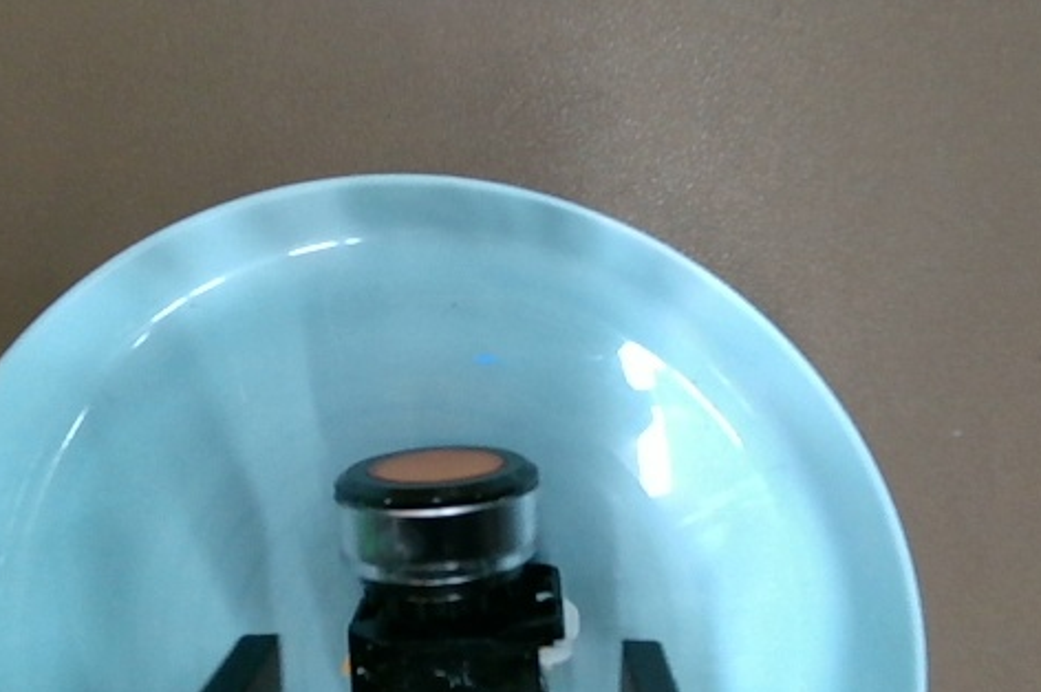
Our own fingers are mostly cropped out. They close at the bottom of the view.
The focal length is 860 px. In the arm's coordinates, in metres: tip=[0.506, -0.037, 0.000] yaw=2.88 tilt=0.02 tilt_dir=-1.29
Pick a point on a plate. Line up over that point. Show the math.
Plate: pixel (126, 512)
Going straight down, the gripper lands at: (456, 681)
Error right in the picture ≈ -0.063 m
Error up in the picture ≈ 0.034 m
Picture right, in the arm's axes = (cos(yaw), sin(yaw)) = (cos(2.88), sin(2.88)) = (-0.966, 0.259)
Picture up, in the arm's axes = (-sin(yaw), cos(yaw)) = (-0.259, -0.966)
Move = error right × picture right + error up × picture up = -0.063 × (-0.966, 0.259) + 0.034 × (-0.259, -0.966) = (0.052, -0.049) m
Goal = tip + move = (0.506, -0.037) + (0.052, -0.049) = (0.558, -0.086) m
Length of the move = √(0.052² + (-0.049)²) = 0.071 m
Lined up already (within 0.02 m)? 0.071 ≥ 0.02, so no
